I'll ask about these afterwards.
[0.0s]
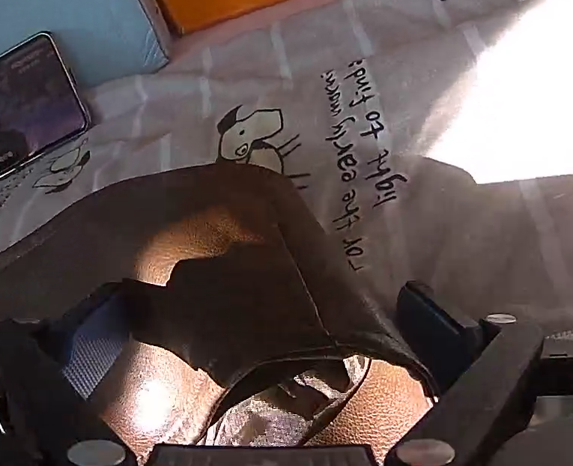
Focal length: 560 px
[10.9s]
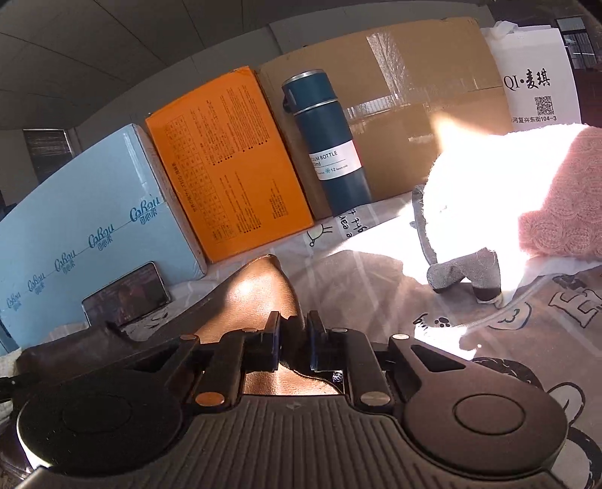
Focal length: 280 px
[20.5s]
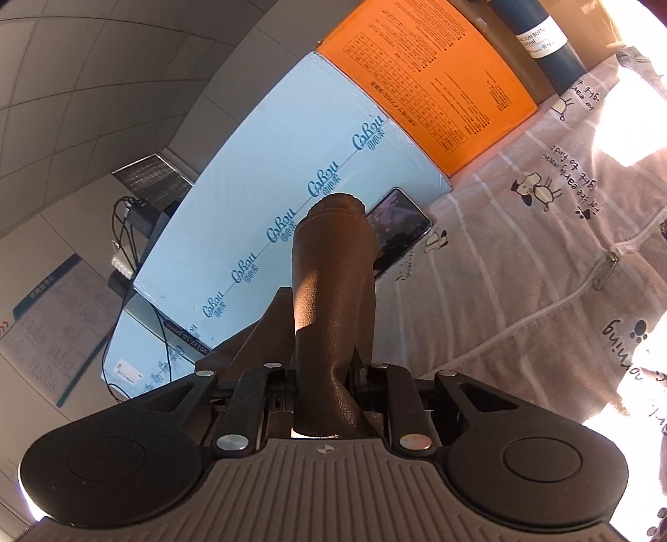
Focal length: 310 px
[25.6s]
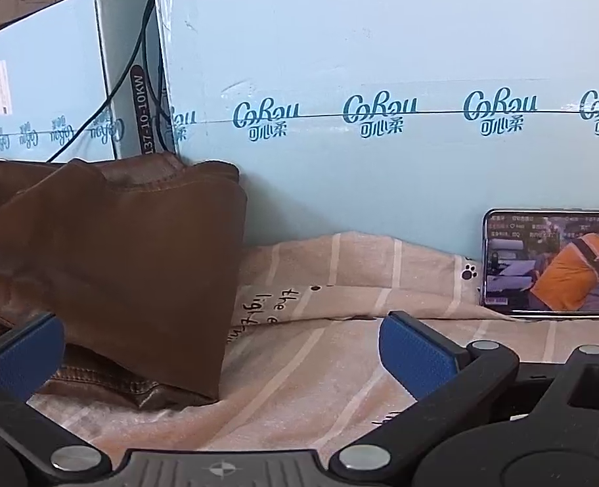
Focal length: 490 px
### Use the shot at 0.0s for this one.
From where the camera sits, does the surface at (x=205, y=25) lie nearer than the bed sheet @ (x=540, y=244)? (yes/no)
No.

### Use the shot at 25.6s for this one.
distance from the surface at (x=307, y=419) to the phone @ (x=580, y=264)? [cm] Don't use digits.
Twenty-two centimetres.

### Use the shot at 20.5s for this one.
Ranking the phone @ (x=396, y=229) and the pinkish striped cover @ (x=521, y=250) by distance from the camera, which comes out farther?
The phone.

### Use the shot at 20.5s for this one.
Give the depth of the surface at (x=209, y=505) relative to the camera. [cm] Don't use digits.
Four centimetres.

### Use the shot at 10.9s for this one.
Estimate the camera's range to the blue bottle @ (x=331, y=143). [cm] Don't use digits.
Thirty-three centimetres.

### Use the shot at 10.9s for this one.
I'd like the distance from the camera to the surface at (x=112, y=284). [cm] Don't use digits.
Thirty-eight centimetres.

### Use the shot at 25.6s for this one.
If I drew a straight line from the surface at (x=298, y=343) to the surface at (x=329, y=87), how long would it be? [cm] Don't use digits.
Eighteen centimetres.

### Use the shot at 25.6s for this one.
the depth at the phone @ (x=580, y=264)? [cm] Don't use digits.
Thirty centimetres.

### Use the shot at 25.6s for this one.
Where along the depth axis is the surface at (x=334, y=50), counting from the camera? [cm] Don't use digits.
Thirty-two centimetres.

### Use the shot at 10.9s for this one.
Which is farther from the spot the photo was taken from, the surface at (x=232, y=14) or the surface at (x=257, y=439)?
The surface at (x=232, y=14).

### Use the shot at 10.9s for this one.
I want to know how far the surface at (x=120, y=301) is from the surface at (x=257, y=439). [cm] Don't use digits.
Forty-two centimetres.

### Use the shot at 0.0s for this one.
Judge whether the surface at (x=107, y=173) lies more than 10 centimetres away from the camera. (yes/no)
Yes.

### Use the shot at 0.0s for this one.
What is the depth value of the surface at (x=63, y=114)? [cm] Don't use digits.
Thirty-three centimetres.

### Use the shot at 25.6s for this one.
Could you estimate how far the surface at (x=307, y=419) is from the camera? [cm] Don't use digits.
Twenty-three centimetres.

